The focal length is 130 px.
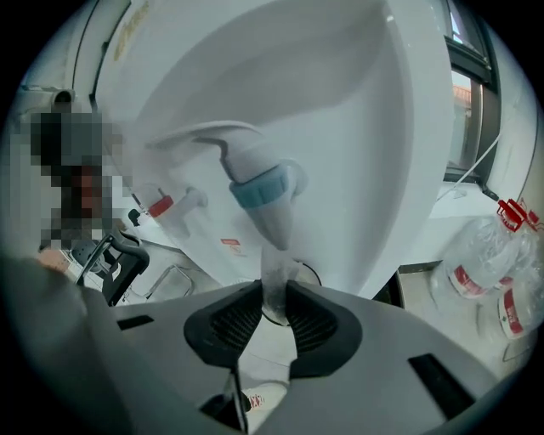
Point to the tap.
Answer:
(264,190)

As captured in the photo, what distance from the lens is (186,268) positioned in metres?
0.880

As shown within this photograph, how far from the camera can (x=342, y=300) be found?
6.2 cm

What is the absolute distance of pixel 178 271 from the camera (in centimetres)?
87.3

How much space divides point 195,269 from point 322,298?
108.0cm

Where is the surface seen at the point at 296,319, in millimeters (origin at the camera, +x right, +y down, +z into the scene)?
(17, 80, 85)

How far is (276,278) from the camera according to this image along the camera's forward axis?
101 millimetres

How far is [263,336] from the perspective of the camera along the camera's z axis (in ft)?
1.413

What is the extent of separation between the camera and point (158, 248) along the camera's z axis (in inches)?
44.84

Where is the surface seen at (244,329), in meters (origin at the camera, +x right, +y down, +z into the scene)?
(-0.022, 0.081, 0.075)

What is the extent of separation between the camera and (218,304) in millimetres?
62

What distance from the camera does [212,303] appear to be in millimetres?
62
